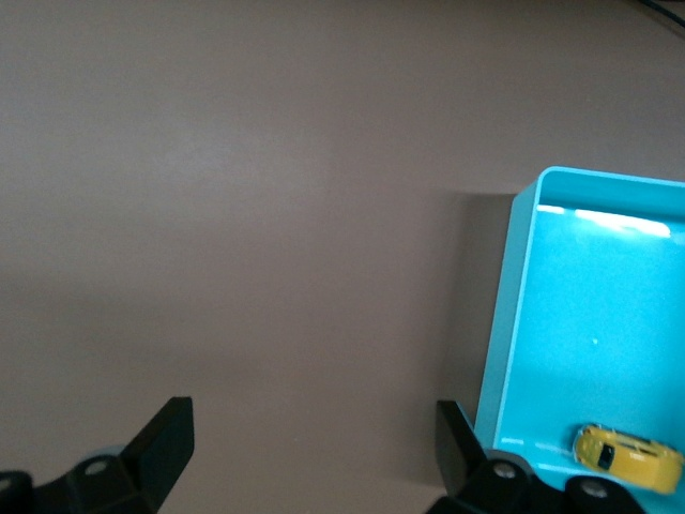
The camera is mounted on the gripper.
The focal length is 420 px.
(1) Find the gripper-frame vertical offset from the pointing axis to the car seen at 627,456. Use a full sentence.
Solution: The up/down offset of the car seen at 627,456 from the tool axis, in the tool frame, is 0.173 m down.
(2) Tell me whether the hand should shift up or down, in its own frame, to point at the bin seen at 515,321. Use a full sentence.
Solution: For pointing at the bin seen at 515,321, the required vertical shift in the gripper frame is down.
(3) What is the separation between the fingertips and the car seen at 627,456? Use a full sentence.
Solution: From the end effector fingertips to the car seen at 627,456 it is 0.422 m.
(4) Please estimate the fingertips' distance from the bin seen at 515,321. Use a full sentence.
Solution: The gap between the jaw tips and the bin seen at 515,321 is about 0.264 m.
